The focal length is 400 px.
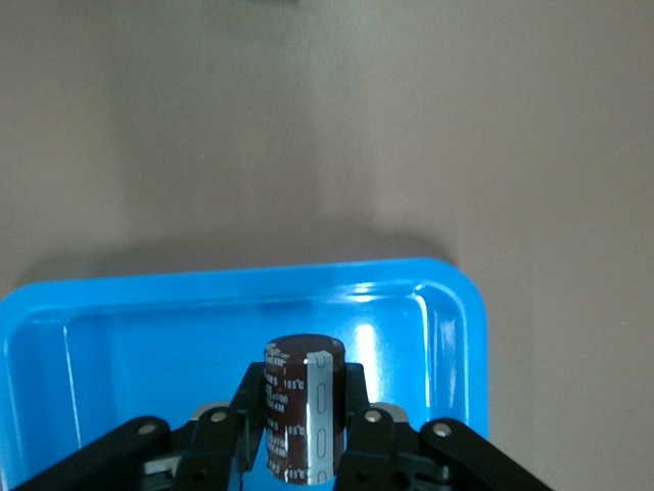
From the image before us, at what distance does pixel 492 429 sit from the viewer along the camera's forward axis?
0.249m

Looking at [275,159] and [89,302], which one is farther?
[275,159]

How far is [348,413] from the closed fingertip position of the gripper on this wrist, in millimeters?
44

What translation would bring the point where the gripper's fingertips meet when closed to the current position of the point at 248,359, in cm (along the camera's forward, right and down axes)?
(7.1, -3.8, 0.3)

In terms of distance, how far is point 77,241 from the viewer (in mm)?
228

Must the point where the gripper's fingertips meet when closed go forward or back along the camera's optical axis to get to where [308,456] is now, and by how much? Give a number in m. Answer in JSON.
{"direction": "back", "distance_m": 0.033}

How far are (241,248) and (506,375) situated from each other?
0.592ft

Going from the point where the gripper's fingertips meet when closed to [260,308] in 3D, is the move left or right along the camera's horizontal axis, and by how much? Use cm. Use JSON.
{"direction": "left", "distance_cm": 3.1}

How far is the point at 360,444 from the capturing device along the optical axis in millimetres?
100

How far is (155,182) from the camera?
226 millimetres

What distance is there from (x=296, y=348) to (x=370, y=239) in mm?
109

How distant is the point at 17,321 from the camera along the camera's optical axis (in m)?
0.199

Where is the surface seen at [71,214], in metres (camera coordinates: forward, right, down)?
(0.226, -0.149, -0.020)

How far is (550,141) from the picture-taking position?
231 mm

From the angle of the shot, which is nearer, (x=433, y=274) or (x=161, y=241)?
(x=433, y=274)

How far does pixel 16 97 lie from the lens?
0.218 metres

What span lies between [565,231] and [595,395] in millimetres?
107

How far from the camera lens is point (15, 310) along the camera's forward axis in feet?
0.645

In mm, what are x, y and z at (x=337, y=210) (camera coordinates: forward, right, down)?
(231, 4, -23)

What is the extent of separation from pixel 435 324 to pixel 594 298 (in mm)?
102

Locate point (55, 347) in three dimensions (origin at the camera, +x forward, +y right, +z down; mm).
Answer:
(223, -156, 55)

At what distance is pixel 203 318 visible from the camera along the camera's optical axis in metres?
0.232

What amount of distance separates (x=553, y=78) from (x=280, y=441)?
9.40 inches

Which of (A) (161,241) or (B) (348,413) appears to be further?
(A) (161,241)

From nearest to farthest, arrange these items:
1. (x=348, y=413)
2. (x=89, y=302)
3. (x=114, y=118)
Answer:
1. (x=348, y=413)
2. (x=89, y=302)
3. (x=114, y=118)

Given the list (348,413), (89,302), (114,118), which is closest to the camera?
(348,413)

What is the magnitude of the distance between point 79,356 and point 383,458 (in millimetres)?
213
